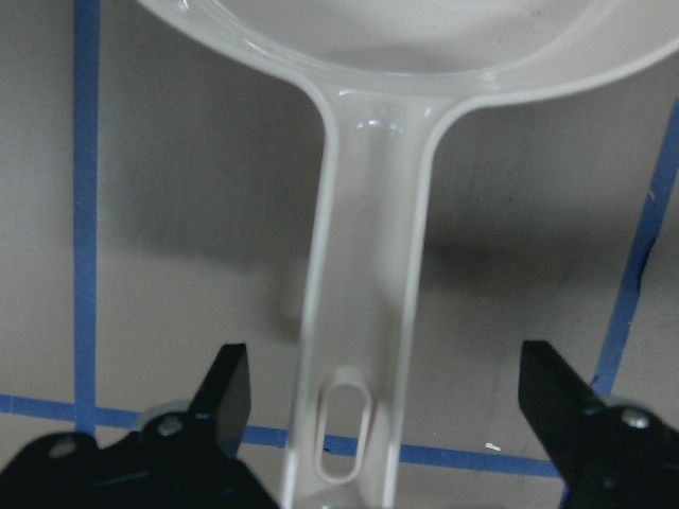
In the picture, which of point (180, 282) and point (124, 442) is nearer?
point (124, 442)

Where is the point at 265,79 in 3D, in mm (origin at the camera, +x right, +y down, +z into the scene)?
(-32, -71, 198)

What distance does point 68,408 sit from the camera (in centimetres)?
22.4

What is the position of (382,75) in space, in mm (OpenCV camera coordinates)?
(14, -66, 181)

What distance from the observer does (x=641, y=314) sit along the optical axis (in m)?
0.217

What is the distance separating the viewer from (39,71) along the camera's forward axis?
19.7 cm

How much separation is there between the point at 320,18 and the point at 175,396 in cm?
17.2

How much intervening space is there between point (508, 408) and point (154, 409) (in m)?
0.170

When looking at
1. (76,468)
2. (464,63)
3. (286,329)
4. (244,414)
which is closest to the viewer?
(76,468)

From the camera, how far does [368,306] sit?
16.4 cm

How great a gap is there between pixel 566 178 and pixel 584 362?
3.28 inches

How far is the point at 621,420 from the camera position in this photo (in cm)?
10.2

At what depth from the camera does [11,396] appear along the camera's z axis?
0.728ft

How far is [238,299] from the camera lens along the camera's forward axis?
8.44 inches

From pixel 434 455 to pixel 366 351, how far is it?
0.093 metres

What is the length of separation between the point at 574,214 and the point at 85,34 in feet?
0.703

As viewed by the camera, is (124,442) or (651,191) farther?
(651,191)

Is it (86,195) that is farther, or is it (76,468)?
(86,195)

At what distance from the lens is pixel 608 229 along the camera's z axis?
8.28 inches

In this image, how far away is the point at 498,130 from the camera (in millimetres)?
203

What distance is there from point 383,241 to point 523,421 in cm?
12.5

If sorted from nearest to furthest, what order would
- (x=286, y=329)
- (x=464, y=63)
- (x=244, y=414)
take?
(x=244, y=414)
(x=464, y=63)
(x=286, y=329)

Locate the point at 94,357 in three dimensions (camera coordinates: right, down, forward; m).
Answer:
(-0.111, 0.047, 0.218)
